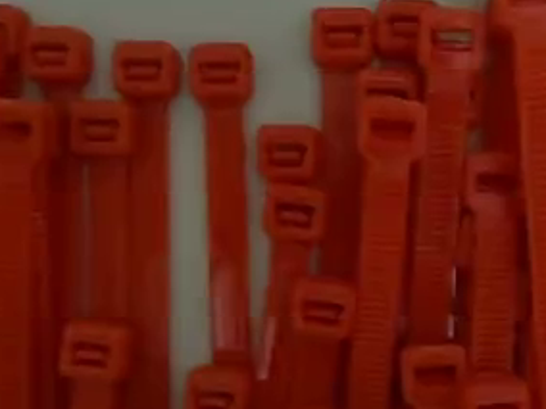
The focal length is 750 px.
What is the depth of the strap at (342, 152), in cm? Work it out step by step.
Actual span ≈ 4.0 cm
Endpoints: (342, 8), (342, 277)
Span in pixels = 277 - 8 = 269 px
Depth = focal length · actual span / span in pixels = 750 · 4.0 / 269 = 11.2 cm
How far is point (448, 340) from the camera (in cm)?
10.9
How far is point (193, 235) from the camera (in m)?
0.115
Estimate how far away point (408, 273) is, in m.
0.109
